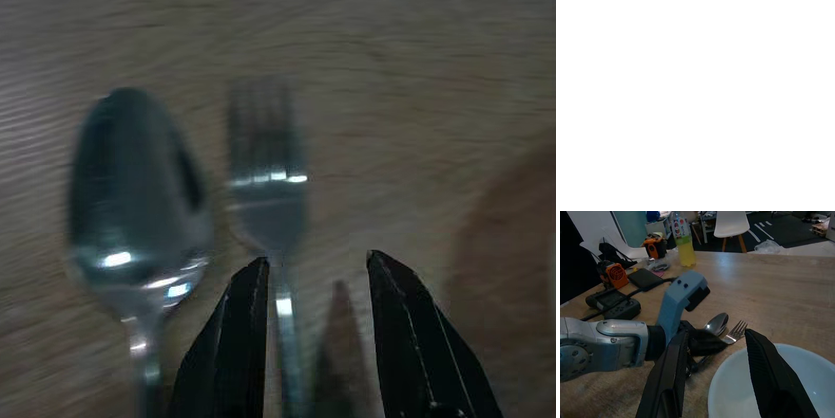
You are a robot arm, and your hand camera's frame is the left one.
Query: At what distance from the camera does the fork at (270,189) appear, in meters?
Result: It's about 0.127 m away.
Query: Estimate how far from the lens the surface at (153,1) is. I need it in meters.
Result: Somewhere near 0.155 m.
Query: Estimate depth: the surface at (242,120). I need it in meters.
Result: The camera is 0.137 m from the surface at (242,120).
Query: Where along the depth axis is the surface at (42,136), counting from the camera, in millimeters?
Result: Around 131 mm.
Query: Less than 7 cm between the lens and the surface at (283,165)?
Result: No.
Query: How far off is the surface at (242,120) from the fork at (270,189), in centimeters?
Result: 2.7 cm or so.
